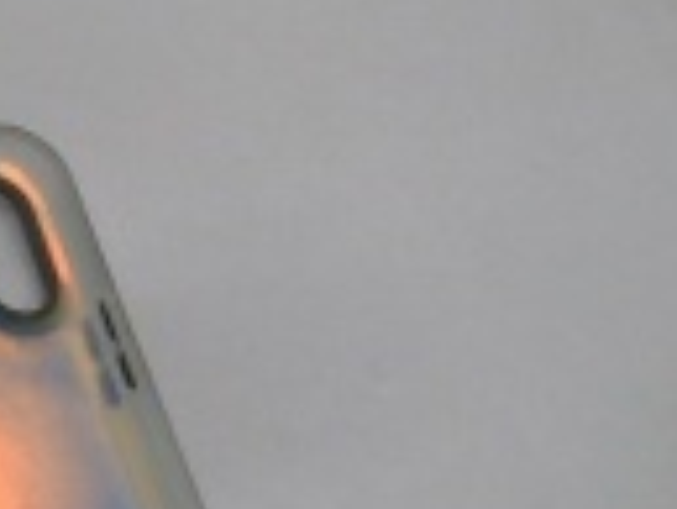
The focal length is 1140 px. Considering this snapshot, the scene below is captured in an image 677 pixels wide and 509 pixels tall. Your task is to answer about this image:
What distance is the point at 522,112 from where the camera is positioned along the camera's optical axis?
0.902ft

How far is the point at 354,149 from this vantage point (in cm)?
24.8

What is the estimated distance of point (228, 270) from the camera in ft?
0.715

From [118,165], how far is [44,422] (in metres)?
0.061

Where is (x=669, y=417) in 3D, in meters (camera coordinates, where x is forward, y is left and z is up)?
(0.245, -0.062, -0.032)

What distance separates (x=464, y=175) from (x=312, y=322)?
5.6 cm

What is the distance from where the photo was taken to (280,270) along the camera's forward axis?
0.733ft

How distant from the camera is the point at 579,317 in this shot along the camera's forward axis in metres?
0.249

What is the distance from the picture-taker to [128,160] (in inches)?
8.69

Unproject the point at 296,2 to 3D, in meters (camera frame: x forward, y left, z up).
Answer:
(0.264, 0.011, 0.056)

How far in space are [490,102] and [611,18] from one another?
0.051 meters

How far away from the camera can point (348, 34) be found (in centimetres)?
26.6

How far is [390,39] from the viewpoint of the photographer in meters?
0.271

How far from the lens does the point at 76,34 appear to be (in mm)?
233

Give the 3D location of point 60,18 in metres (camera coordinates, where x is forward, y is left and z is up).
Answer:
(0.233, 0.057, 0.049)

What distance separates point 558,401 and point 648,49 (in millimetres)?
108
